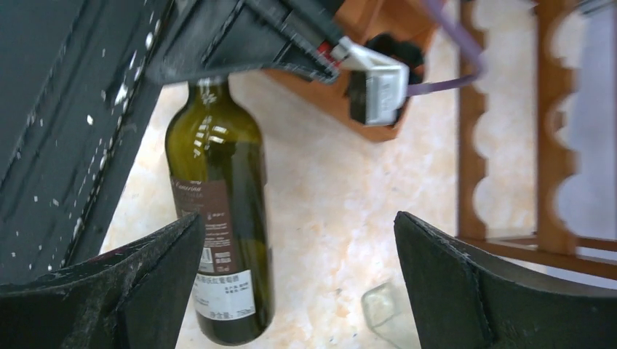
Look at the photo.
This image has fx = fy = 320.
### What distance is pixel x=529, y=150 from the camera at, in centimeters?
about 56.9 centimeters

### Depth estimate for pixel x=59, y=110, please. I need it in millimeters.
about 275 millimeters

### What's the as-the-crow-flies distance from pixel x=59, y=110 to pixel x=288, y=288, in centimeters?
about 28.6 centimeters

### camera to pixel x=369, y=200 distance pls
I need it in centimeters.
about 41.6 centimeters

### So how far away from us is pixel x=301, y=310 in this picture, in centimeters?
about 37.0 centimeters

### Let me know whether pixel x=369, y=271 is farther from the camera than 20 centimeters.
yes

